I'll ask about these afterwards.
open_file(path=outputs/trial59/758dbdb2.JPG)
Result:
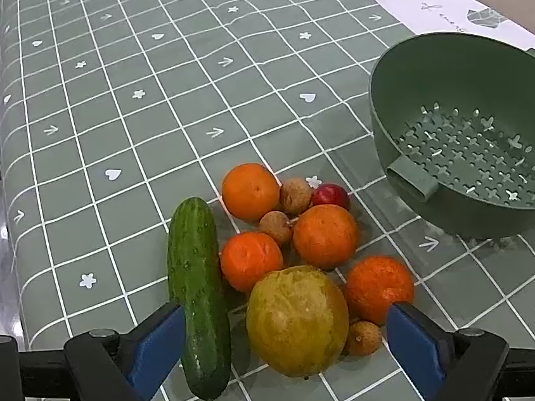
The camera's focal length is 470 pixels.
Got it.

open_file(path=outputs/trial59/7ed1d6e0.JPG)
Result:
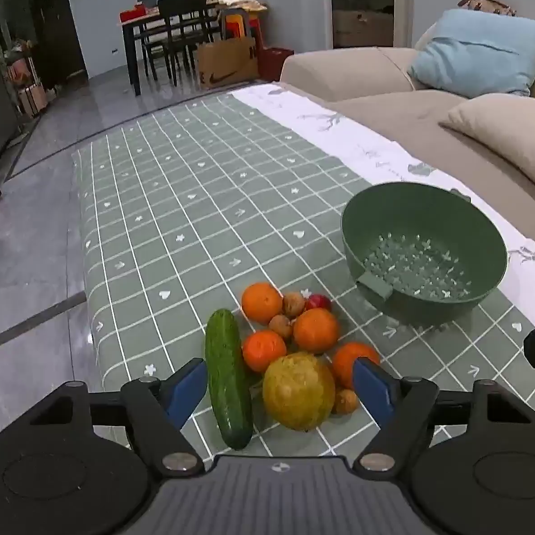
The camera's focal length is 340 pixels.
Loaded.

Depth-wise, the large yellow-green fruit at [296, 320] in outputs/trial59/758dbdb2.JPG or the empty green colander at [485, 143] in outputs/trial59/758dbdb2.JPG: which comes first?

The large yellow-green fruit.

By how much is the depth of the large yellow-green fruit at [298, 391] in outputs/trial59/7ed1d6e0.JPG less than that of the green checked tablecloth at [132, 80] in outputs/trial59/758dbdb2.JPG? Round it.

0.22 meters.

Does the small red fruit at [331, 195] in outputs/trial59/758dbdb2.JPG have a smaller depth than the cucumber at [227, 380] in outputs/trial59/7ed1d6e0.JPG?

Nope.

